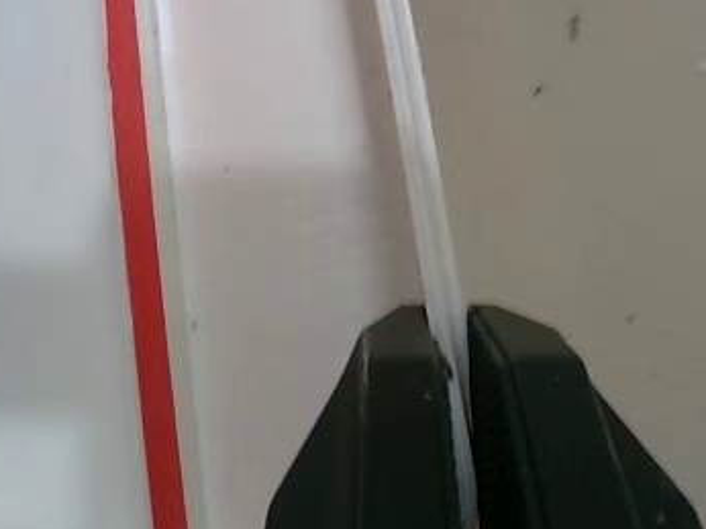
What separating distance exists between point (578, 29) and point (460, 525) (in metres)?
0.106

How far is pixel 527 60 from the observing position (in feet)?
0.463

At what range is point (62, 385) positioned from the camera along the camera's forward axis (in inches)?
4.90

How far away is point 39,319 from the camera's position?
0.127m

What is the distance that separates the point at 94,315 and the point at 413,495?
7.7 cm

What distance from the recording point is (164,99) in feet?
0.437

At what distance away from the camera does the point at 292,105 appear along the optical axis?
0.130 m

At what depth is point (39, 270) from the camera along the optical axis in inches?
5.06

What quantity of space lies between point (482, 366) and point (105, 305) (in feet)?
0.224

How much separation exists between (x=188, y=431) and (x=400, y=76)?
6.2cm

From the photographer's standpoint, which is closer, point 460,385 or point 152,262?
point 460,385

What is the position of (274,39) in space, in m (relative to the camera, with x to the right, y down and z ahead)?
(-0.013, -0.037, 0.134)

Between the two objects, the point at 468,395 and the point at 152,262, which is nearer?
the point at 468,395

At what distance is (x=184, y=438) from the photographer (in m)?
0.119

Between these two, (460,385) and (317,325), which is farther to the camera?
(317,325)

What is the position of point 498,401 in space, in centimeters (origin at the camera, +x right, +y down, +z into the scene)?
(1.4, 1.3, 7.4)

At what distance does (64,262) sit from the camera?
0.422 feet

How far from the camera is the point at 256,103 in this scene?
5.17 inches

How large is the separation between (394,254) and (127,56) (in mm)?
56

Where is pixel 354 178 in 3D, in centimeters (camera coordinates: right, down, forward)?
(0.0, -1.3, 12.6)
